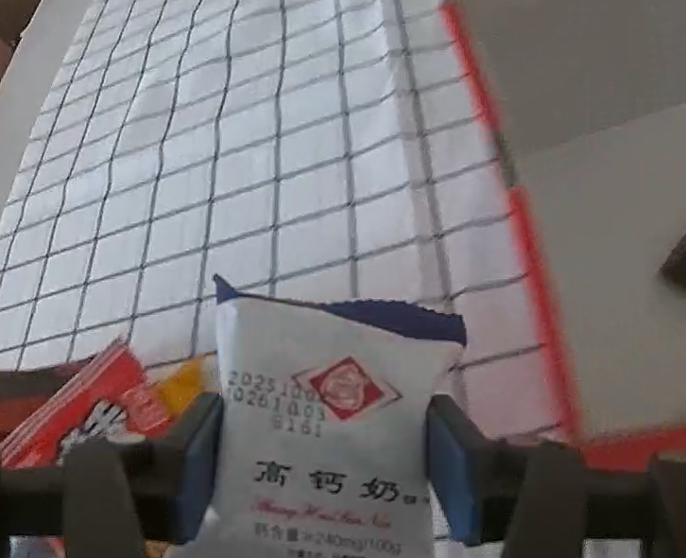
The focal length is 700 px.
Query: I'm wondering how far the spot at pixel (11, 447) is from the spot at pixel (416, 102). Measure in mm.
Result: 298 mm
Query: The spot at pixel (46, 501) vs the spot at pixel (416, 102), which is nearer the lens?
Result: the spot at pixel (46, 501)
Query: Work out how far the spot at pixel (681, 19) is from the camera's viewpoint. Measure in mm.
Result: 291 mm
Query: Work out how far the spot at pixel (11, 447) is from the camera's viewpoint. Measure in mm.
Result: 297 mm
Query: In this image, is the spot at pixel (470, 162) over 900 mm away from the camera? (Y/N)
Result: N
